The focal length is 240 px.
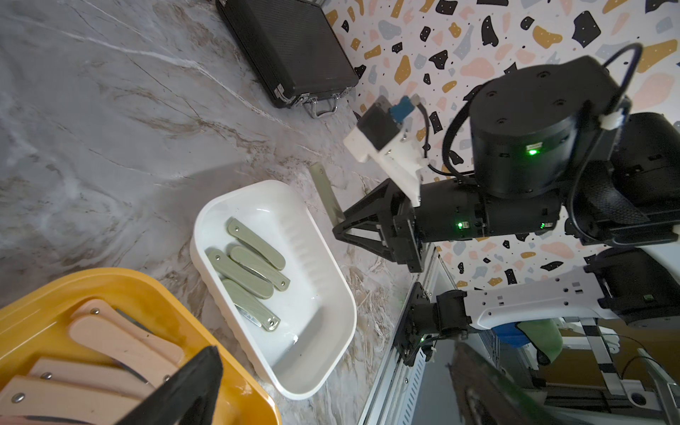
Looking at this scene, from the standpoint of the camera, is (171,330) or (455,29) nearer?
(171,330)

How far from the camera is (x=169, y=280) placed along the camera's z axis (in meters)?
0.27

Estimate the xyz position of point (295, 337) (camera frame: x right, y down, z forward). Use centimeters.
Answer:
(-6.0, 16.1, 35.2)

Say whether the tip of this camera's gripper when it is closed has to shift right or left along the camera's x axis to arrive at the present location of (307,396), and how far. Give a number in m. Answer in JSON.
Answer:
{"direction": "left", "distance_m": 0.033}

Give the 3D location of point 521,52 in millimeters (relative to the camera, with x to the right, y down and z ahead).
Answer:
(406, -346, 523)

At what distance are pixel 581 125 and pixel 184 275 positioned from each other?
36.7 cm

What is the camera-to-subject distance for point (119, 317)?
0.22 meters

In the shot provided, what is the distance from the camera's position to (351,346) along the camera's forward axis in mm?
423

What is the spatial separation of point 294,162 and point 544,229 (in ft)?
1.26

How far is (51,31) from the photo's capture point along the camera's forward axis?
0.26 metres

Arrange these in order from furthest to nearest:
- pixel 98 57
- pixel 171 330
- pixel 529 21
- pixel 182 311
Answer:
pixel 529 21 → pixel 98 57 → pixel 171 330 → pixel 182 311

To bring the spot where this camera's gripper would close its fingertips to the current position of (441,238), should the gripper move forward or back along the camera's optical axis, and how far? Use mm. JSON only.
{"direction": "forward", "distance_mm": 140}

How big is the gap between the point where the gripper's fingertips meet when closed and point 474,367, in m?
0.05

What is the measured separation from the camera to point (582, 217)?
17.8 cm

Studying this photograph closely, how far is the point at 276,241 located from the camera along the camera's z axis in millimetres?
378

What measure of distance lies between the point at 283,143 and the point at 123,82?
0.759 ft

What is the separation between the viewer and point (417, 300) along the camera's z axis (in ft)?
1.99

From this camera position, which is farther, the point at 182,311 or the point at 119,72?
the point at 119,72

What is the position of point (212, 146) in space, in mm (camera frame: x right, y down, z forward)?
(-184, -105, 355)

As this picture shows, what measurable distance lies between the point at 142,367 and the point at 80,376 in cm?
4.1

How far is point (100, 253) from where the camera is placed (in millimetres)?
236

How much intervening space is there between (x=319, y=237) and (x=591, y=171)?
0.28 metres

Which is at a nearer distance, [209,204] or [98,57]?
[209,204]

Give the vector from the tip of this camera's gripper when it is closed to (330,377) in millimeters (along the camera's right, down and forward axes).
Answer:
(-9, 180, 281)

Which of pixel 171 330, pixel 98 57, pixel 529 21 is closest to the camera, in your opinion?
pixel 171 330

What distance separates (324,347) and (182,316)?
201mm

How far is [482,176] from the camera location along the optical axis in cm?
18.0
